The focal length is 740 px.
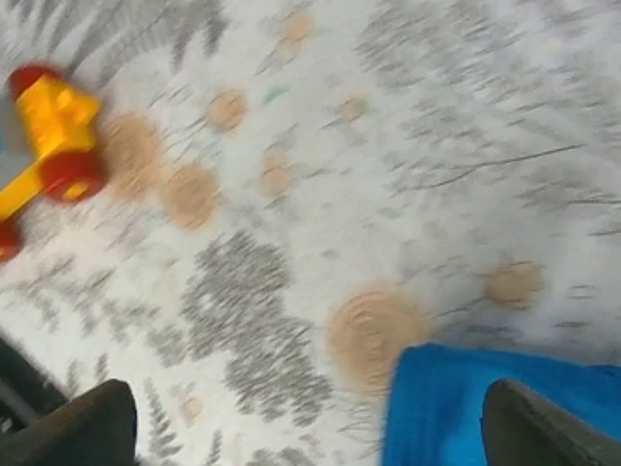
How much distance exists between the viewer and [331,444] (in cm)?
27.9

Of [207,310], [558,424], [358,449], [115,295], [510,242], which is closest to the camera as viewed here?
[558,424]

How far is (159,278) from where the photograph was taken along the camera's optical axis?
1.070 feet

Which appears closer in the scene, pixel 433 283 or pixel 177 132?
pixel 433 283

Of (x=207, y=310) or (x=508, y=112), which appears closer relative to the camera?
(x=508, y=112)

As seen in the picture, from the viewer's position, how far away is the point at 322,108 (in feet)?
0.959

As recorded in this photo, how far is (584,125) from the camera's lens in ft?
0.801

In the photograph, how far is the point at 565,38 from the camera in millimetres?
250

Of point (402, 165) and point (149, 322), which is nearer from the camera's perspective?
point (402, 165)

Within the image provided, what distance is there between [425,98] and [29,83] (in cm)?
17.9

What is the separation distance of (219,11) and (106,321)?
0.146 meters

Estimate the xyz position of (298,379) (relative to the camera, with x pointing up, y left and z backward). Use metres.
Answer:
(-0.058, 0.005, -0.288)

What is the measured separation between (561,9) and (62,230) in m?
0.240

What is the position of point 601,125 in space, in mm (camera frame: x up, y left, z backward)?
(34, -94, -242)

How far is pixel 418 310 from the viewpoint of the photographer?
267 millimetres

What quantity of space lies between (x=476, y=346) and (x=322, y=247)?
71 millimetres

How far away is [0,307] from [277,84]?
0.190 metres

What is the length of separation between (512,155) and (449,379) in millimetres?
79

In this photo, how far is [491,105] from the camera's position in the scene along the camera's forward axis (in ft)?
0.852

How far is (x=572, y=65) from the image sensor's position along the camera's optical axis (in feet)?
0.812

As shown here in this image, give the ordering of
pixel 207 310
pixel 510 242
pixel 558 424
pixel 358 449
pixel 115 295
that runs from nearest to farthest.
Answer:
pixel 558 424 < pixel 510 242 < pixel 358 449 < pixel 207 310 < pixel 115 295

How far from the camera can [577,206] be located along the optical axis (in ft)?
0.798

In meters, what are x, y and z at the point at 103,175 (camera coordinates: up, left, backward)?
(0.026, 0.096, -0.346)
